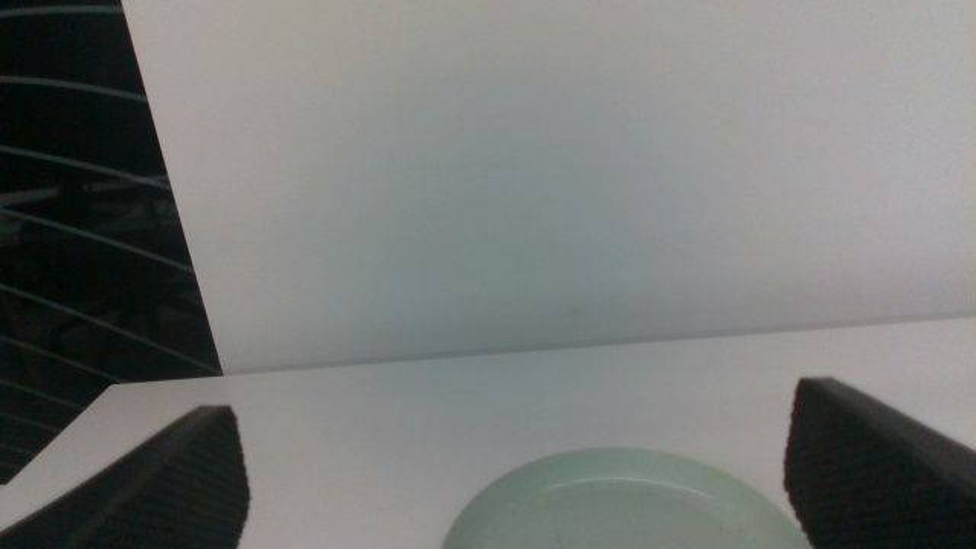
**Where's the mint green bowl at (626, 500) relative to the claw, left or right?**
Right

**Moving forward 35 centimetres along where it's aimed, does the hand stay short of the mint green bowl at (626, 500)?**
Nope

